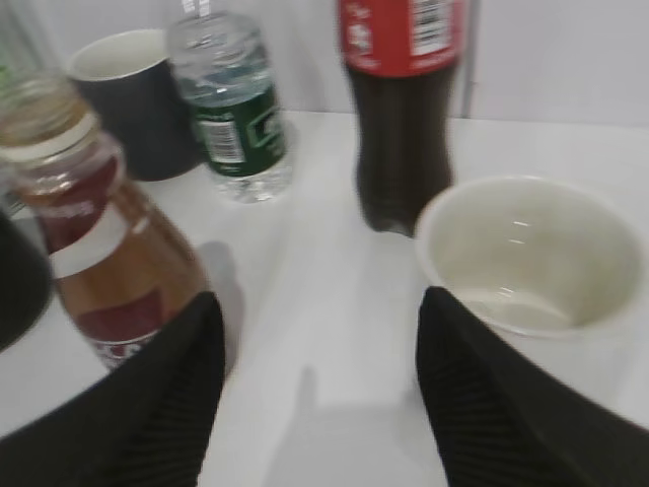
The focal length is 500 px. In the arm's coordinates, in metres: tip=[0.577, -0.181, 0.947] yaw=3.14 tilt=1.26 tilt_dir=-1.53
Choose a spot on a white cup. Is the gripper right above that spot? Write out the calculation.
White cup: at (527, 255)
Going straight down, the gripper lands: below the picture
Error right in the picture ≈ 0.087 m
Error up in the picture ≈ 0.083 m
Picture right, in the arm's axes = (cos(yaw), sin(yaw)) = (cos(3.14), sin(3.14)) = (-1.000, 0.002)
Picture up, in the arm's axes = (-sin(yaw), cos(yaw)) = (-0.002, -1.000)
Move = error right × picture right + error up × picture up = 0.087 × (-1.000, 0.002) + 0.083 × (-0.002, -1.000) = (-0.087, -0.083) m
Goal = tip + move = (0.577, -0.181) + (-0.087, -0.083) = (0.490, -0.264) m
Distance to move = √((-0.087)² + (-0.083)²) = 0.120 m
Lined up (within 0.02 m)? 0.120 ≥ 0.02, so no
